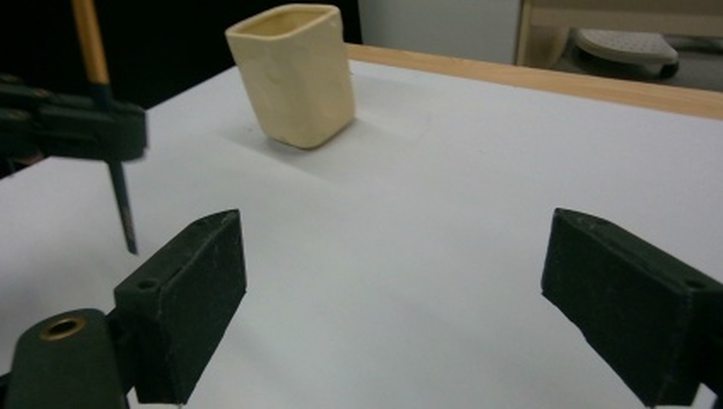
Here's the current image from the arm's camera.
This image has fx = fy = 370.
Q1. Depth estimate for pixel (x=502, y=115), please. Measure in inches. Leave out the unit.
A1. 13.9

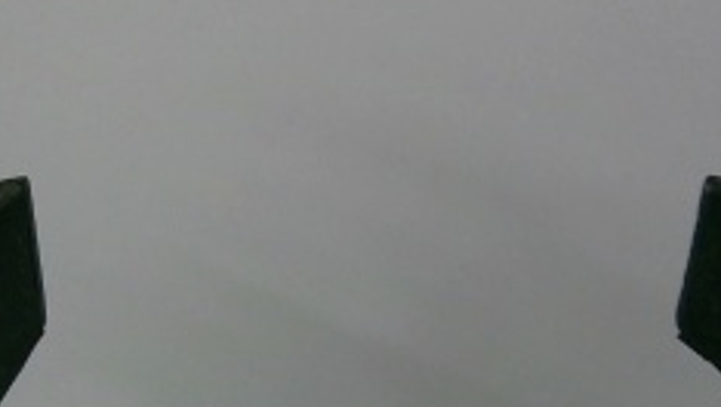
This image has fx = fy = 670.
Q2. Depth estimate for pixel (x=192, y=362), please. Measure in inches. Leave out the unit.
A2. 6.8

